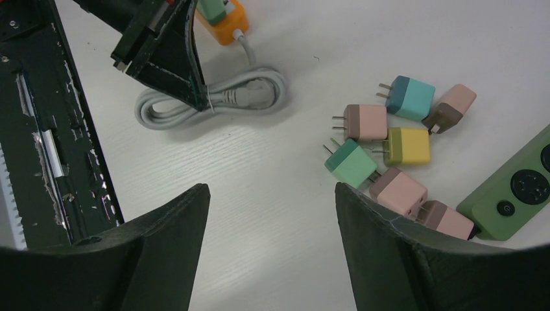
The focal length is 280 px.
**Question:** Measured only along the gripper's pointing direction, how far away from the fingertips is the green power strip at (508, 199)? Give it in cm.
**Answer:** 6.6 centimeters.

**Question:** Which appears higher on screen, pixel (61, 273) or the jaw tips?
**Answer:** The jaw tips.

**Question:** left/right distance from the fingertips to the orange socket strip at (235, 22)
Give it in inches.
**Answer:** Left by 1.8 inches.

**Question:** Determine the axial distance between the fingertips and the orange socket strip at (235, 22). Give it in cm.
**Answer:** 27.1 centimeters.

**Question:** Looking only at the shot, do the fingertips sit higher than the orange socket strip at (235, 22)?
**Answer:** No.

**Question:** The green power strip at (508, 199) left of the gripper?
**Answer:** No.

